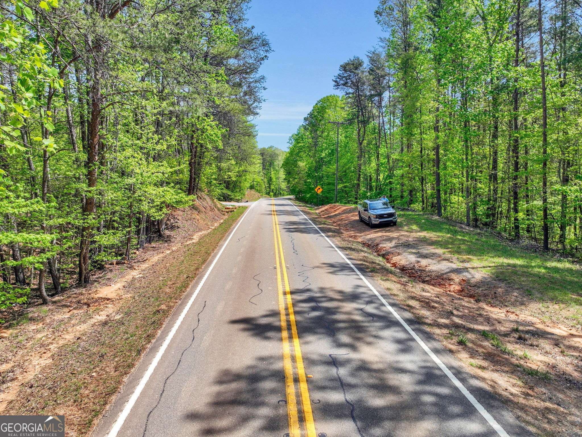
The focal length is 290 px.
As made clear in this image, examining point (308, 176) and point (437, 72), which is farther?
point (308, 176)

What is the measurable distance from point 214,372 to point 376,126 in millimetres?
42571

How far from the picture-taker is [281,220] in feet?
84.4

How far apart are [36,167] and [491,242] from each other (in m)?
21.5

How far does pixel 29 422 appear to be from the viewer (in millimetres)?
4664

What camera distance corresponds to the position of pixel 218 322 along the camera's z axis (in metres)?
7.54

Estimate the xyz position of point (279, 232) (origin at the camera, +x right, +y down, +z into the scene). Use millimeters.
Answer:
(-775, 941, 20203)

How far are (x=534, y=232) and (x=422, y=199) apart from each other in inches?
496

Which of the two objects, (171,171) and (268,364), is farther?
(171,171)

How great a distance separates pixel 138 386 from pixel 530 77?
910 inches

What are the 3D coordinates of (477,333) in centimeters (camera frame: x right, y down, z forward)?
(467, 287, 731)

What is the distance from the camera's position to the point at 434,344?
6.49m

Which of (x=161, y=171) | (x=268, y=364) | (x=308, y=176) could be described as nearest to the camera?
(x=268, y=364)

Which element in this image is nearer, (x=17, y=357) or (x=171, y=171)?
(x=17, y=357)

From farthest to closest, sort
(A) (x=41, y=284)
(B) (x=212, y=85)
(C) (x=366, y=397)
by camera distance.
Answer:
1. (B) (x=212, y=85)
2. (A) (x=41, y=284)
3. (C) (x=366, y=397)

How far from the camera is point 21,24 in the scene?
6.94 m

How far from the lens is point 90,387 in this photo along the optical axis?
536 centimetres

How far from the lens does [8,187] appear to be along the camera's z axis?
334 inches

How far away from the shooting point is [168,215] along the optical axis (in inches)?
932

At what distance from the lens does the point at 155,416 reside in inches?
176

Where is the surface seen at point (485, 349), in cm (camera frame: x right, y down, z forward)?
(433, 292, 650)

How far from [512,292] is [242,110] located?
72.6 ft

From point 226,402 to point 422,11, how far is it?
91.3 feet
